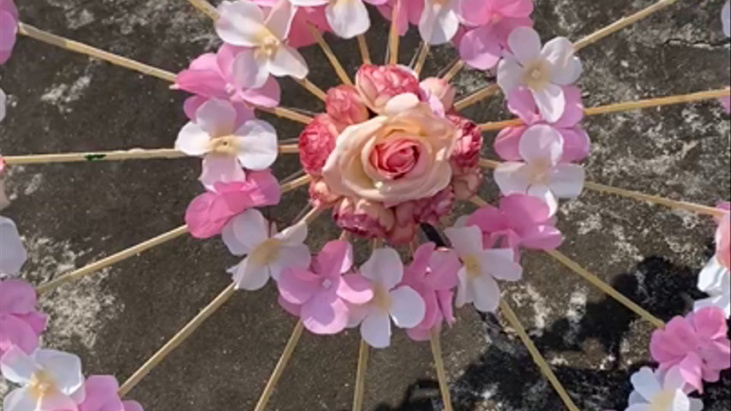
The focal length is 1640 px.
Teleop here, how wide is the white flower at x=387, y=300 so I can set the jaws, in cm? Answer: Somewhere near 4.9cm.
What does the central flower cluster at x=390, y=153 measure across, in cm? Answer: My estimate is 8.9cm.
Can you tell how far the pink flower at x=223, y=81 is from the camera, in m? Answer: 0.836m from the camera.
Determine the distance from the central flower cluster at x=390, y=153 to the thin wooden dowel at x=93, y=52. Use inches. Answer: I'd say 6.6in.
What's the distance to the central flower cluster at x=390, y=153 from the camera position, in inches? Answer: Approximately 31.3in.
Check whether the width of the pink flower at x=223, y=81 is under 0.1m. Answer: Yep
